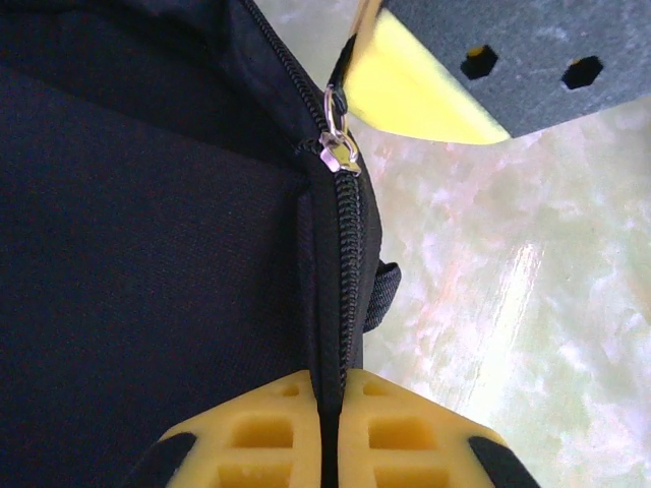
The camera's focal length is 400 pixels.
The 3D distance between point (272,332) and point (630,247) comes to 220 millimeters.
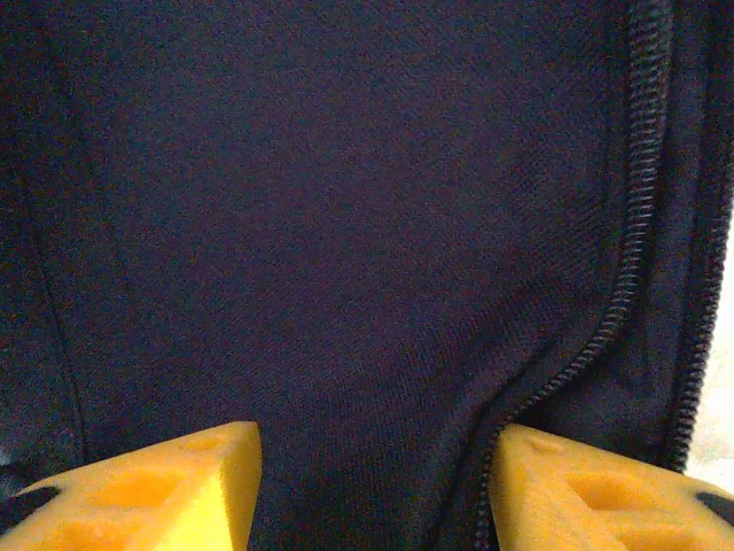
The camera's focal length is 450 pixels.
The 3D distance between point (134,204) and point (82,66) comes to 38 millimeters.
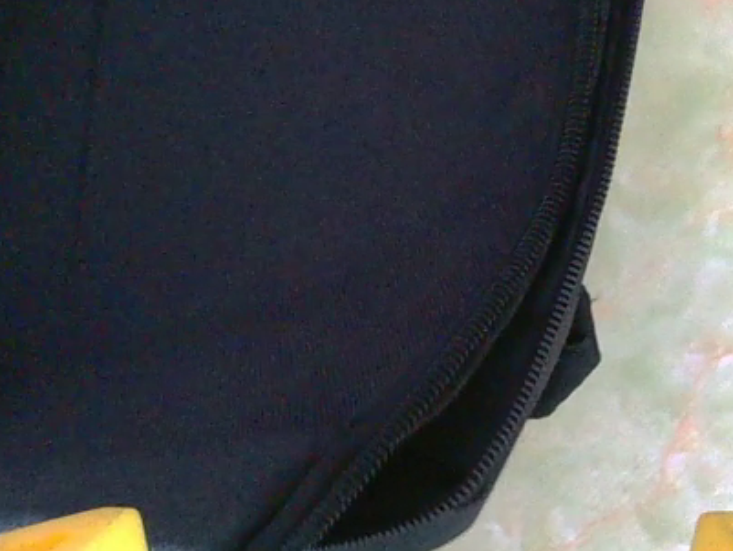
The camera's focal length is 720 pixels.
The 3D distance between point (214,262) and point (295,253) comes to 26 millimeters.
